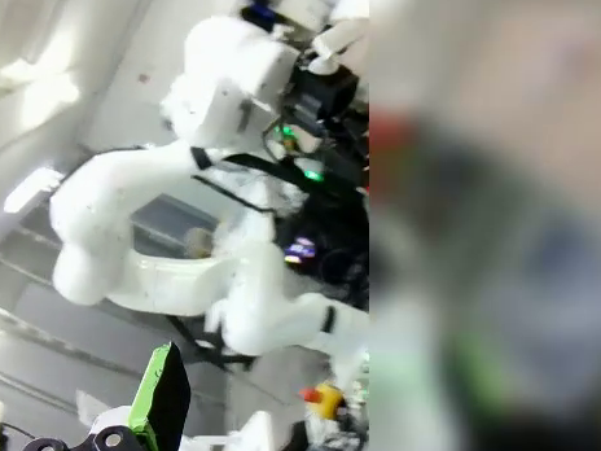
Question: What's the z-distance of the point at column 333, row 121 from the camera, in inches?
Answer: 20.3 in

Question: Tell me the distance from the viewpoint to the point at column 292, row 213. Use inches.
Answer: 86.6 in

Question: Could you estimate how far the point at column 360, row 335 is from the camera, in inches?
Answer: 36.3 in

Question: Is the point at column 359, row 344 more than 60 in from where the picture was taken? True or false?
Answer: false

